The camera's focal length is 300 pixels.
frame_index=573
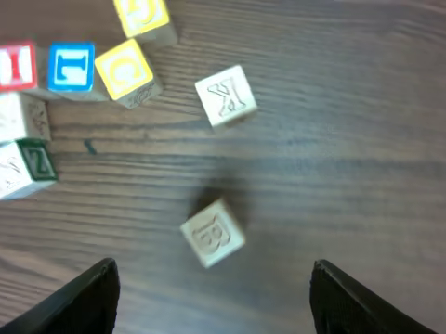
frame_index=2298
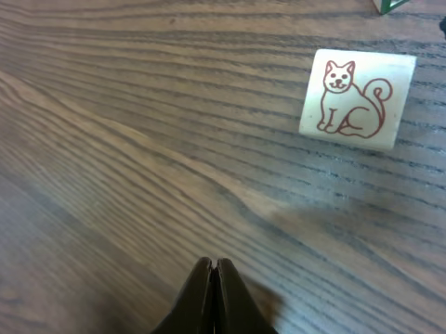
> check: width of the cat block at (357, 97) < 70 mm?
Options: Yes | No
Yes
